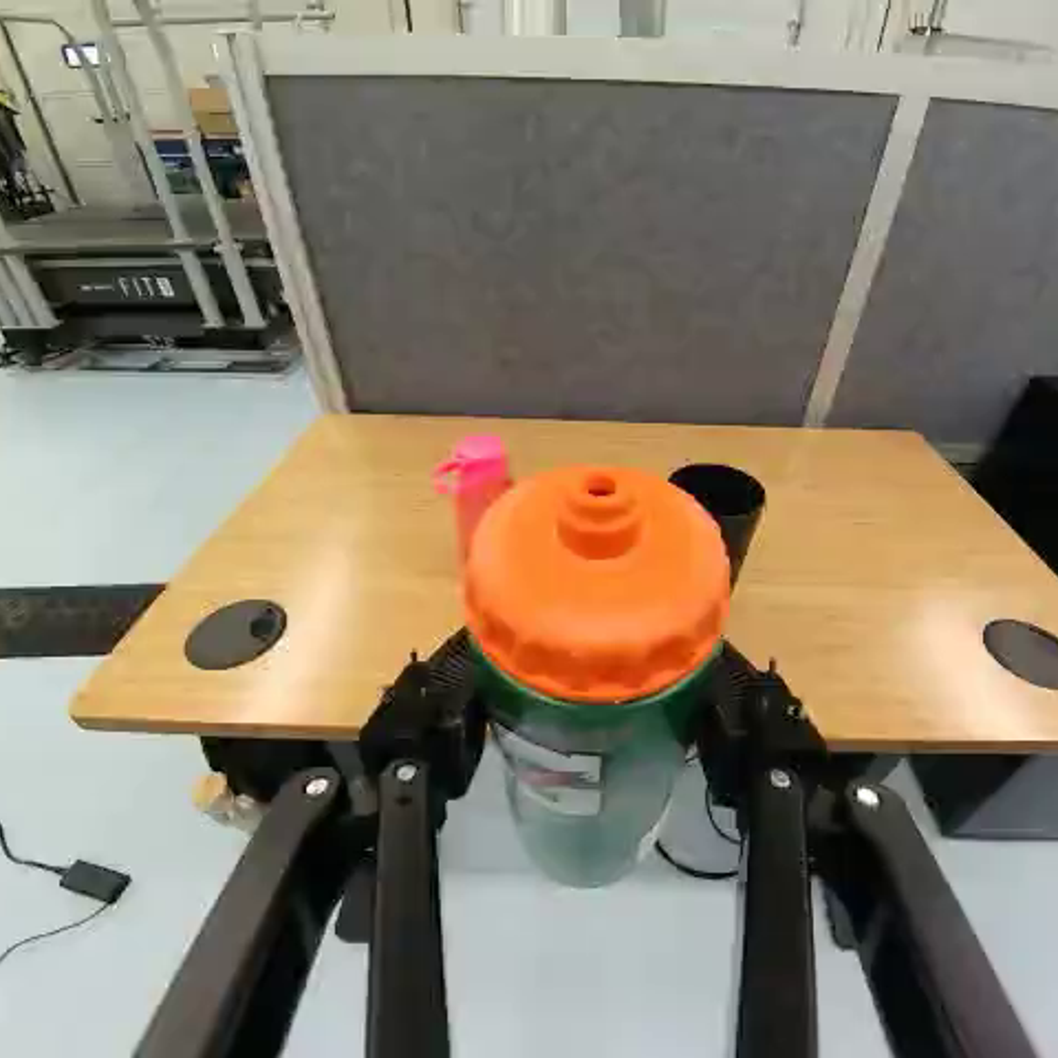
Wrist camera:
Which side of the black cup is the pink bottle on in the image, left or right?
left
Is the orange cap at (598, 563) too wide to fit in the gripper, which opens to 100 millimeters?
nope
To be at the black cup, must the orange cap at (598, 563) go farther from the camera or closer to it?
farther
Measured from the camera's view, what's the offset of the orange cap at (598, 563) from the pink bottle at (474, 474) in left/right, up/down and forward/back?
right by 111 millimeters, down by 75 millimeters and back by 371 millimeters
